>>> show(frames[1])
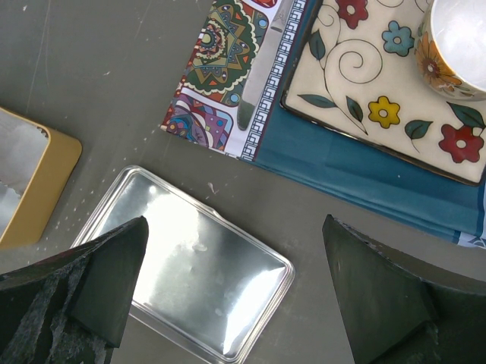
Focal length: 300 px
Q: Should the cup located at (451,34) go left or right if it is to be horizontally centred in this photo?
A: left
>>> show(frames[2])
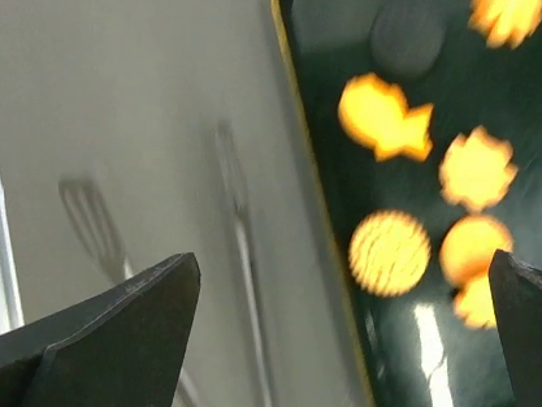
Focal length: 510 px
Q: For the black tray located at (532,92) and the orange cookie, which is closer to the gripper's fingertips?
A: orange cookie
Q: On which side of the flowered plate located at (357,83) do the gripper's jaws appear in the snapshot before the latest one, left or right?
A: left
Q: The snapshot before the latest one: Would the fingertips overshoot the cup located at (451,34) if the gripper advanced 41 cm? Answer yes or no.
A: Yes.
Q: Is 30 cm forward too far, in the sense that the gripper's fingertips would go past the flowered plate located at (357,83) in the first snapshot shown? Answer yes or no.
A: Yes.
